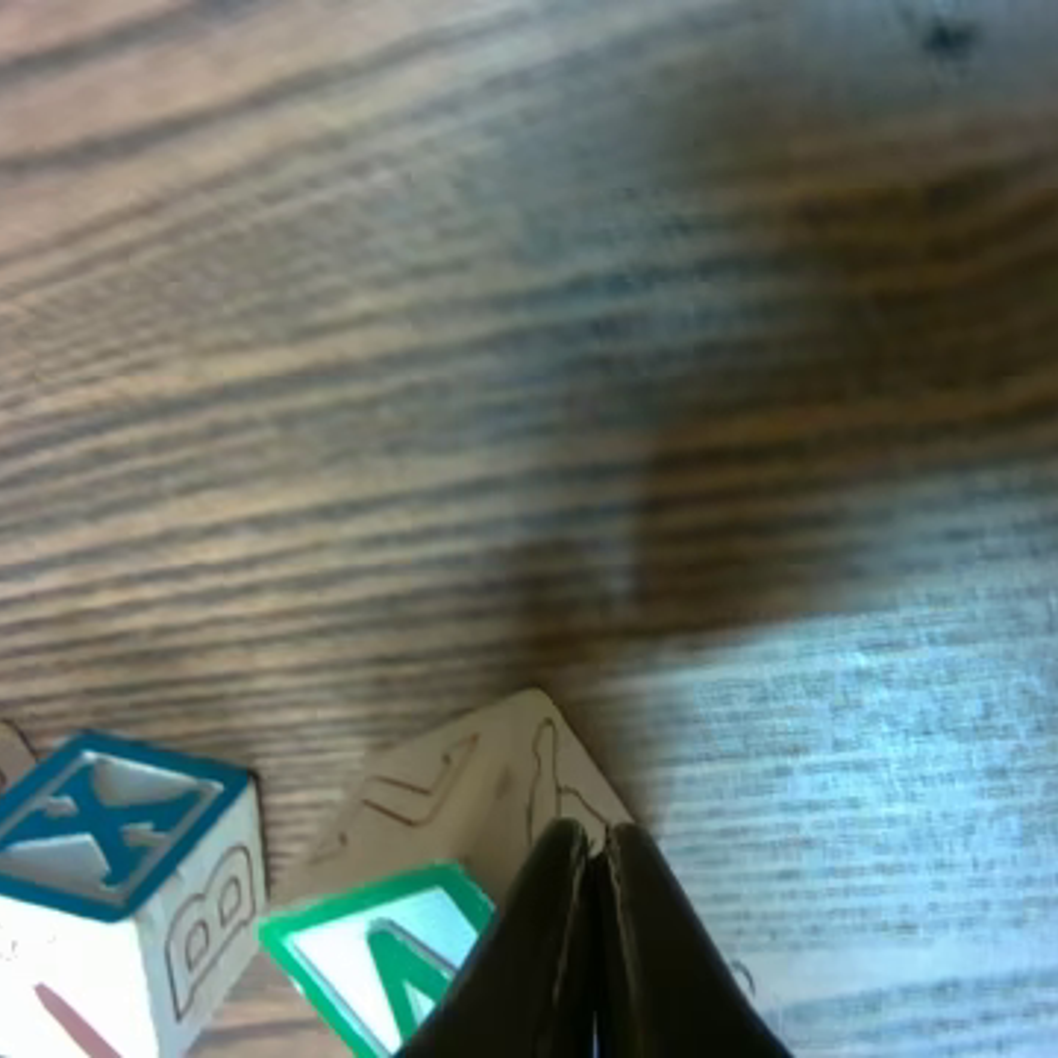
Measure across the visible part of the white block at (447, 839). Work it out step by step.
True size ≈ 4.0 cm
Edges: (301, 986), (565, 723)
Size in pixels = √((565 - 301)² + (986 - 723)²) = 373 px
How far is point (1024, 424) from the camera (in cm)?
9.3
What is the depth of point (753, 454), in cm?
10.0
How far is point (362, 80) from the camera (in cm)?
9.4
